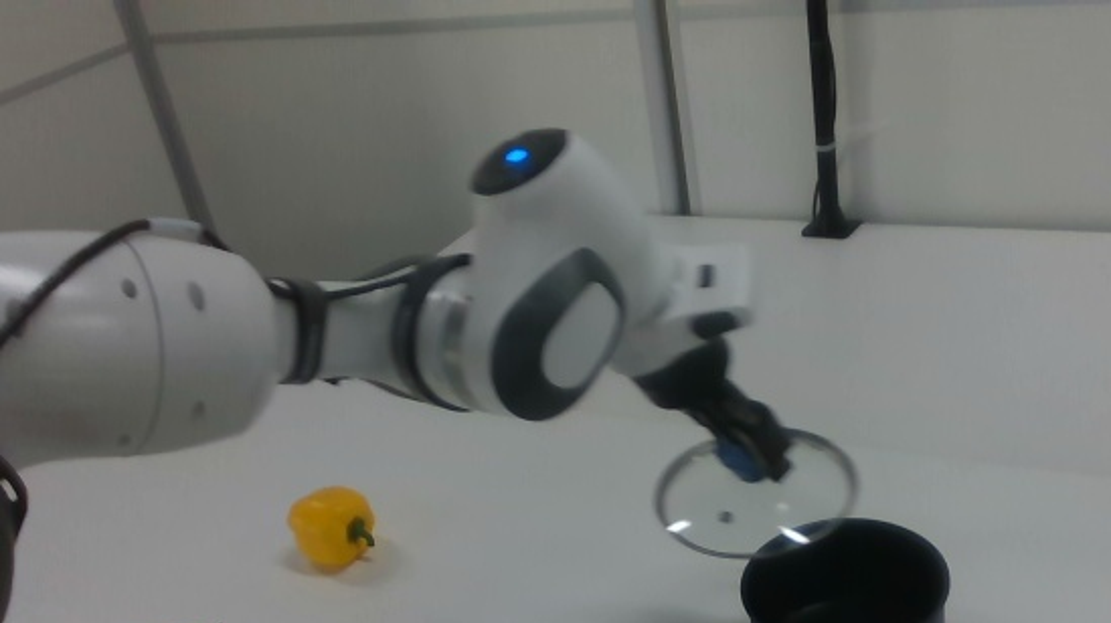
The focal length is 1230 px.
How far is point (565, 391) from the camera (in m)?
0.766
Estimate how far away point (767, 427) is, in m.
0.904
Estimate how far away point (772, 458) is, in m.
0.927
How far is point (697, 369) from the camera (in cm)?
88.0
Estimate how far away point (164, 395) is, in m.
0.574
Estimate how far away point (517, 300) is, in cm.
74.2
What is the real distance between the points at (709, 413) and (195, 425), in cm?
42.8
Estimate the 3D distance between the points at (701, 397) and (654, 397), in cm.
3.4
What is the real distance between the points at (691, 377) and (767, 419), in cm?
6.7
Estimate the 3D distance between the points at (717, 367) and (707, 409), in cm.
4.9
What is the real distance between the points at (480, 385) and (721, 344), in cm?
21.5
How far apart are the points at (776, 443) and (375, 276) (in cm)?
32.2
